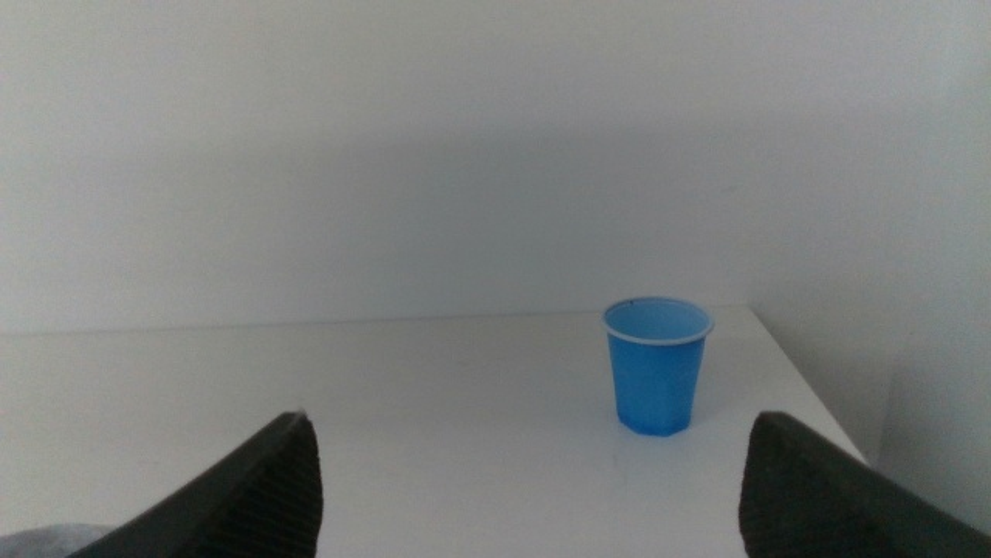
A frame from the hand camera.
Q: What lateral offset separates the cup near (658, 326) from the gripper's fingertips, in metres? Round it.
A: right: 0.11 m
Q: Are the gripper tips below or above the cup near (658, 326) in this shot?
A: below
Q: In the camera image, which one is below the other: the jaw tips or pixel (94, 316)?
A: the jaw tips
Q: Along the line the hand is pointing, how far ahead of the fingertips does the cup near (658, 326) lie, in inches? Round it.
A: approximately 13 in
